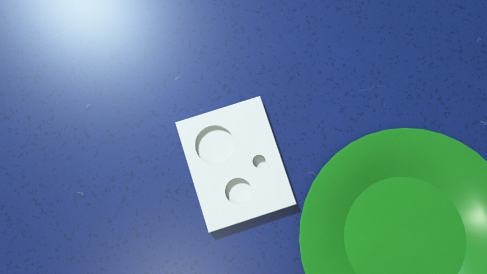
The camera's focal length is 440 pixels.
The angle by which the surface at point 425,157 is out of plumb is 69 degrees.
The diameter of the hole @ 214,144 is 1.2 inches.
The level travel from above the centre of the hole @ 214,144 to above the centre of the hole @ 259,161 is 1.4 inches.
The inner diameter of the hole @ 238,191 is 0.8 inches.
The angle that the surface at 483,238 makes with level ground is 26 degrees.
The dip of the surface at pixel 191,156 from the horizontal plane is 0 degrees.
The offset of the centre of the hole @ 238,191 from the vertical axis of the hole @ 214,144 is 1.6 inches.
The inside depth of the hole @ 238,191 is 0.3 inches.
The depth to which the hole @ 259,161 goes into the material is 0.3 inches.
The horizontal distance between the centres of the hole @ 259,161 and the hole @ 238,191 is 1.1 inches.
